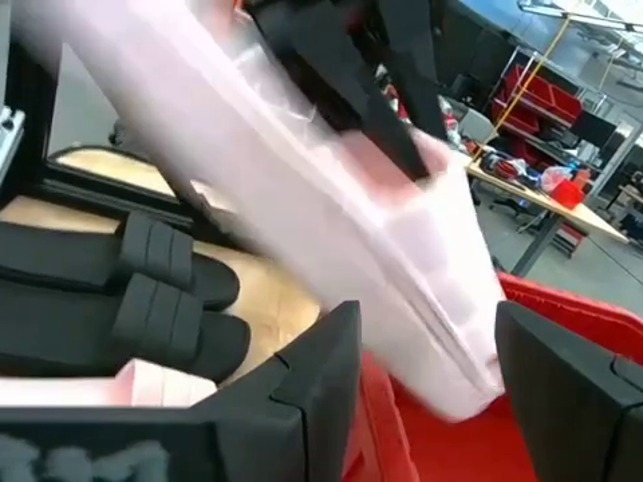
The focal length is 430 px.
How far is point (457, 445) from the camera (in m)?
0.498
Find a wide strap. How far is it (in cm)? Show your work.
Pixel: (158, 320)
Edges: (120, 309), (198, 338)
Span in the image = sqrt((198 - 120)^2 + (338 - 309)^2) = 83 px
Real span: about 7.1 cm
Distance from the camera = focal length * real span / span in the image = 430 * 7.1 / 83 = 36.8 cm
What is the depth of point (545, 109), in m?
4.309
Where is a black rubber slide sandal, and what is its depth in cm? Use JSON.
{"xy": [78, 261], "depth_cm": 43.1}
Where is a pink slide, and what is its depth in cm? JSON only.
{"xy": [149, 386], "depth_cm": 34.1}
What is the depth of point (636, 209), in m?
5.416
